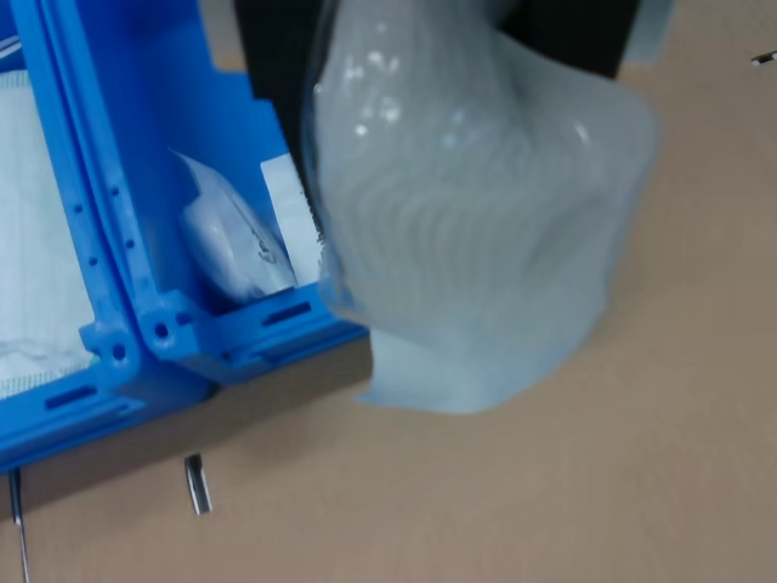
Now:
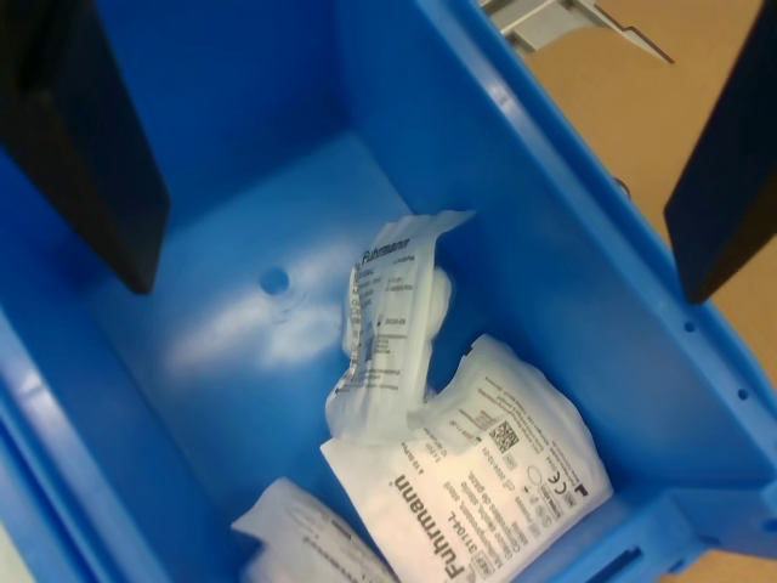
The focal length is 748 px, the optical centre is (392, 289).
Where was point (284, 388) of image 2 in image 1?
[259, 138]
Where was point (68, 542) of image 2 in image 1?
[67, 98]
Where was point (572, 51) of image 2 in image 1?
out of view
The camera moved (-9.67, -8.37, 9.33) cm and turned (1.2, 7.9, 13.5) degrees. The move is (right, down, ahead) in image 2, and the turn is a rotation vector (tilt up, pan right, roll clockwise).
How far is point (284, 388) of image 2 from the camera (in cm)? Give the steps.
In image 1: (259, 138)
Lens distortion: small
With the camera's turn undone = (259, 138) rotated by (-1.2, -7.9, -13.5) degrees = (119, 197)
Shift in y = 197 − 388 = -191 px
Pixels from centre = 197 − 289 = -92 px
Depth = (focal length × move down − pixels from centre × move ahead) / shift = (748 × (-8.37) − (-92) × 9.33) / (-191) = (-6260.76 − (-858.36)) / (-191) = -5402.4 / (-191) = 28.3 cm
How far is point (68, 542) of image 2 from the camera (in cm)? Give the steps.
In image 1: (67, 98)
Lens distortion: small
With the camera's turn undone = (67, 98) rotated by (-1.2, -7.9, -13.5) degrees = (-99, 200)
Shift in y = 200 − 542 = -342 px
Pixels from centre = 200 − 289 = -89 px
Depth = (focal length × move down − pixels from centre × move ahead) / shift = (748 × (-8.37) − (-89) × 9.33) / (-342) = (-6260.76 − (-830.37)) / (-342) = -5430.39 / (-342) = 15.9 cm
